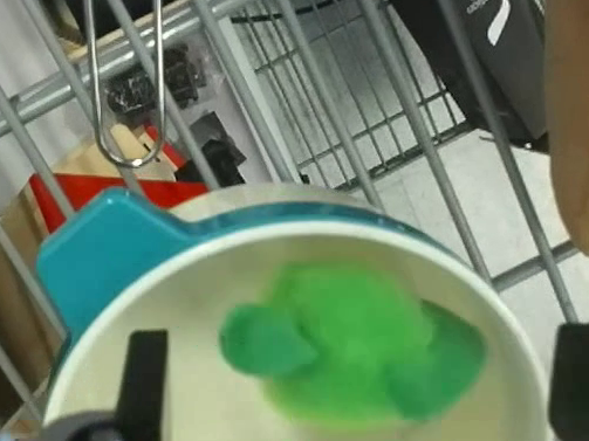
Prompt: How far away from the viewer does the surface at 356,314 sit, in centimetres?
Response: 21.1

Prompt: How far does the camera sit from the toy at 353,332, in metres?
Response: 0.212

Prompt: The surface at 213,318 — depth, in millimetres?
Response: 218

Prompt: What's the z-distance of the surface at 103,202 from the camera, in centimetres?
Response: 19.7

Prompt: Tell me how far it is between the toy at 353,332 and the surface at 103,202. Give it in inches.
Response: 2.7

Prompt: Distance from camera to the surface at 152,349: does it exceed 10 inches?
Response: no

